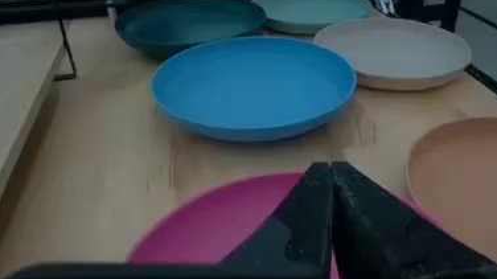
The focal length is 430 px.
Say the depth of the magenta plate near 202,233. Round it.
Answer:
27 cm
Homework: in the wrist camera image, how far above or below the gripper axis is the magenta plate near 202,233? Round it.
Answer:
down 11 cm
How far is the magenta plate near 202,233 displaced sideways from the gripper fingers? Round it.
Answer:
left 7 cm
